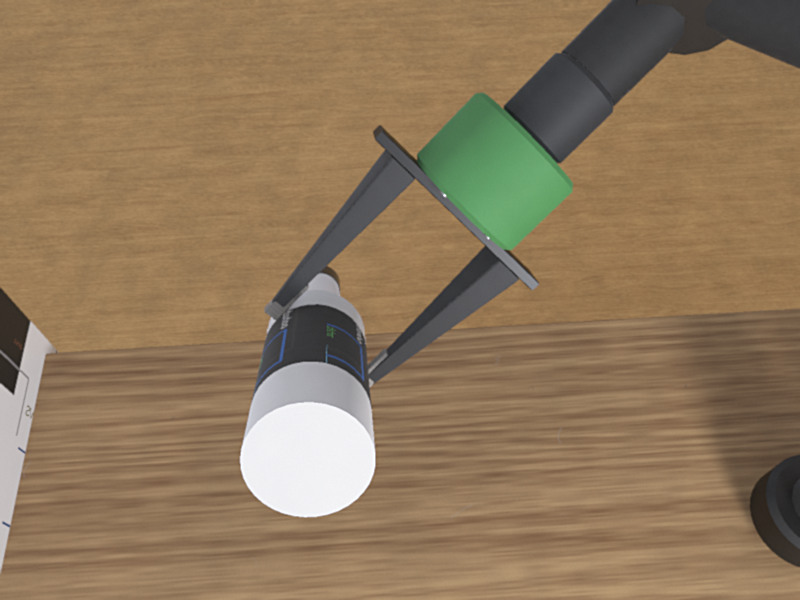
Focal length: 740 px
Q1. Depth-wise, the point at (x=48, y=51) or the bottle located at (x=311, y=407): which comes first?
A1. bottle located at (x=311, y=407)

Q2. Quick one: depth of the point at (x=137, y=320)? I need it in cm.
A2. 130.4

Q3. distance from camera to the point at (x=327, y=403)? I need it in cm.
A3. 32.3

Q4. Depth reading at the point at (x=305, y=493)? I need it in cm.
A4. 33.8

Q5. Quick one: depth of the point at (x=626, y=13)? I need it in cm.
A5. 37.0

